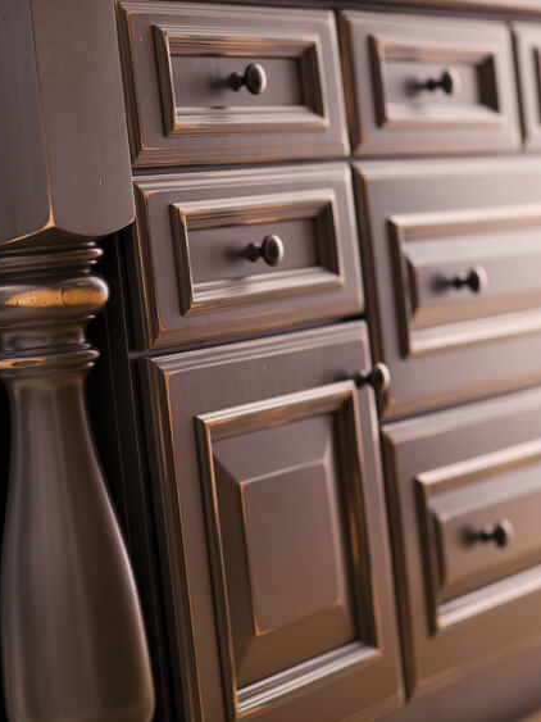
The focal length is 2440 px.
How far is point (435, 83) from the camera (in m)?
2.801
